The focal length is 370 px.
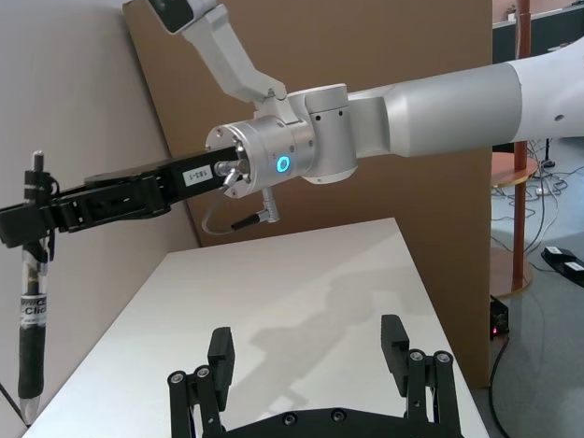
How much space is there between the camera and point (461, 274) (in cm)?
86.6

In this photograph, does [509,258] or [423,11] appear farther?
[509,258]

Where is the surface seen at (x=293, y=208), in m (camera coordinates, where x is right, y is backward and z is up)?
(0.004, -0.856, 0.024)

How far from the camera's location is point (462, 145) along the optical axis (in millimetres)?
350

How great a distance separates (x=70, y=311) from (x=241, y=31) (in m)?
0.569

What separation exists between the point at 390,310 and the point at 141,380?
1.128ft

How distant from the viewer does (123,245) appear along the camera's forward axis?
2.202ft

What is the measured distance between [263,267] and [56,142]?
0.400 metres

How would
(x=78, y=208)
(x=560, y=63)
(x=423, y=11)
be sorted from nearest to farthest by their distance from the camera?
(x=78, y=208)
(x=560, y=63)
(x=423, y=11)

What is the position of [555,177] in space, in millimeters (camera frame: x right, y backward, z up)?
(1626, -2246, 253)

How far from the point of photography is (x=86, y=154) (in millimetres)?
602

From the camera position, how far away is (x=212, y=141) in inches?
11.18

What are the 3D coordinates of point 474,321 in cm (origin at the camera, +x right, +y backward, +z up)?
(45.5, -91.8, -25.7)

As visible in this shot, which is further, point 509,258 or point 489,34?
point 509,258

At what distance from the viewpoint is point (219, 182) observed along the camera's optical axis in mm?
254

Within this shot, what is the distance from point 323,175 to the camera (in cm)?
34.7

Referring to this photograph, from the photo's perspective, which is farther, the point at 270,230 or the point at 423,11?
the point at 270,230

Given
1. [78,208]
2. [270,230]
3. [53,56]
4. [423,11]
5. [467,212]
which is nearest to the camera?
[78,208]

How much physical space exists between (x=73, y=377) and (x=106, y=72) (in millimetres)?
524

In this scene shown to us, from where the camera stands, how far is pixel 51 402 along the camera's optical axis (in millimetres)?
466

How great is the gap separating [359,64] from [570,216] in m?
1.668

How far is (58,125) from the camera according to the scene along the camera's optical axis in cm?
54.9

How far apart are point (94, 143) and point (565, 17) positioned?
3.153 m
